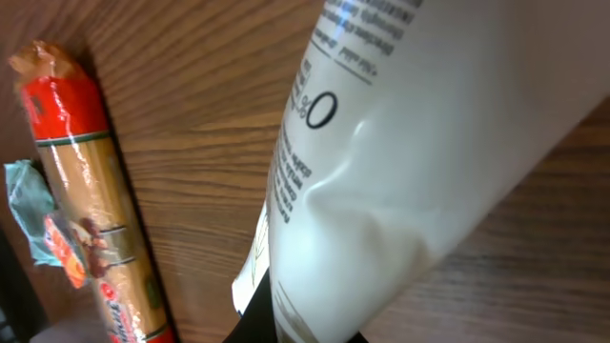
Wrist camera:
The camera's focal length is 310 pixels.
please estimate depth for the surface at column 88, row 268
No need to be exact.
approximately 27 centimetres

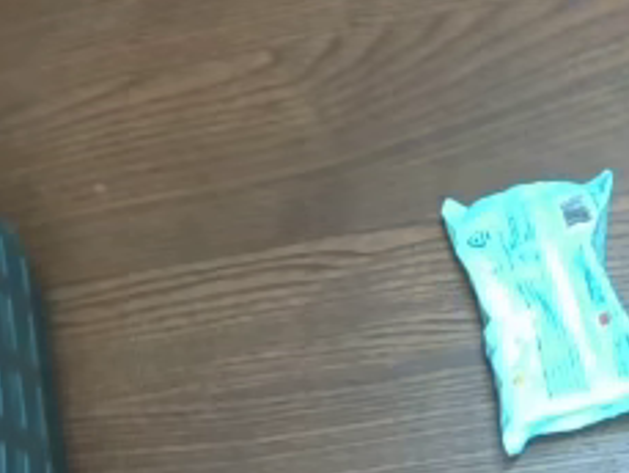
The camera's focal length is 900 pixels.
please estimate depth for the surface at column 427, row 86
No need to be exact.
approximately 48 centimetres

